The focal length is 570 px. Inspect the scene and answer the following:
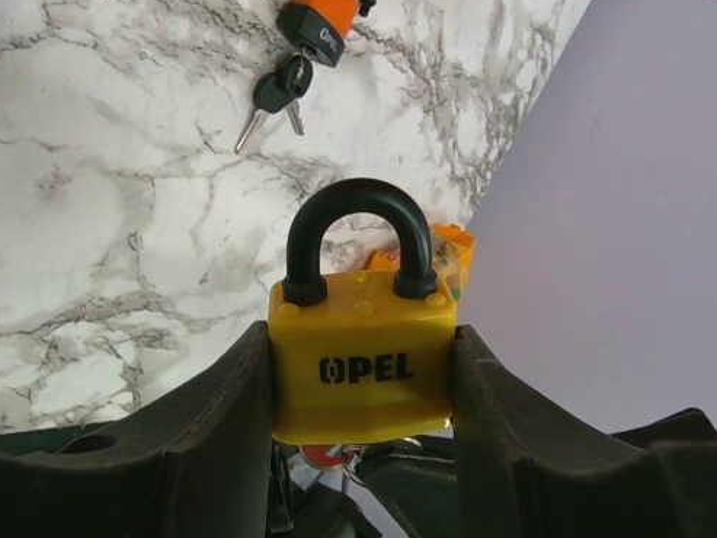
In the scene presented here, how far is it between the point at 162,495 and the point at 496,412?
50 mm

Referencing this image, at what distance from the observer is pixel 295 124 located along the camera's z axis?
38.1 centimetres

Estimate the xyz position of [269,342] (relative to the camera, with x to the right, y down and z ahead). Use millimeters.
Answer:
(-20, 17, 131)

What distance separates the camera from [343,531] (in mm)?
478

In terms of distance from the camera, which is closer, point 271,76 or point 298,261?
point 298,261

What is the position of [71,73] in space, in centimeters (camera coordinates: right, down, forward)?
(-12.4, -8.5, 25.3)

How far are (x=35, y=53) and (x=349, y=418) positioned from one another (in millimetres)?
206

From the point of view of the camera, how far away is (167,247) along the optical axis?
0.348 metres

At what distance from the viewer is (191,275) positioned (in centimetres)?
37.5

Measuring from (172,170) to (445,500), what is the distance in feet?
0.767

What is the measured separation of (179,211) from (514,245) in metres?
0.516

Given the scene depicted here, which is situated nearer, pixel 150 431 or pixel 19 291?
pixel 150 431

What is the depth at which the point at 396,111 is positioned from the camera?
1.555ft

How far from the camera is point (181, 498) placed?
7.2 centimetres

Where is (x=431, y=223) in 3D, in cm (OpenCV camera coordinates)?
(8.3, -5.2, 64.3)

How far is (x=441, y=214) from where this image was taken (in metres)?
0.653

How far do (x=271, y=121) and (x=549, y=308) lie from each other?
490mm

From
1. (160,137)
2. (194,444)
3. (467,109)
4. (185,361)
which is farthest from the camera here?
(467,109)

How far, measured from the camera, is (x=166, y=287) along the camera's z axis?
1.189 ft

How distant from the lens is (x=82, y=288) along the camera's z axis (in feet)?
1.026

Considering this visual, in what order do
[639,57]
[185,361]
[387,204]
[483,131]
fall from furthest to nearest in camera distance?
1. [639,57]
2. [483,131]
3. [185,361]
4. [387,204]

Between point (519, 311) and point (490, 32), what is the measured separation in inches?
14.05

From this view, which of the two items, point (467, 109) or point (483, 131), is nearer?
point (467, 109)
